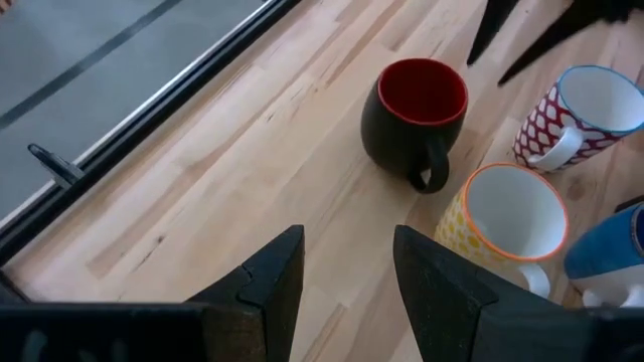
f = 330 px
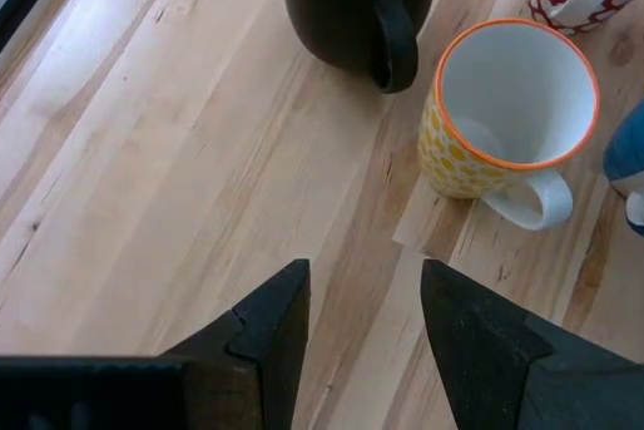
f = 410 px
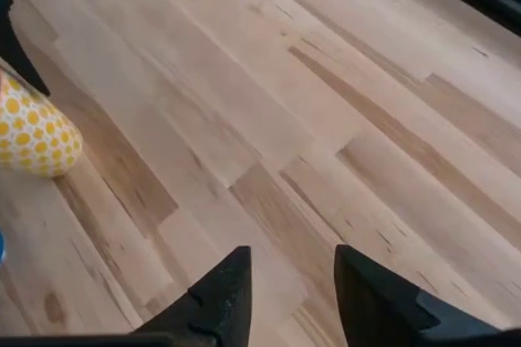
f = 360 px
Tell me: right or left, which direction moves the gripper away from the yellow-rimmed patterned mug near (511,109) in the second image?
Left
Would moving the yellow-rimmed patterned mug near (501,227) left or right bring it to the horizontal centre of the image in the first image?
Left
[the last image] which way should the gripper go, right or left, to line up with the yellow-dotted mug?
Left
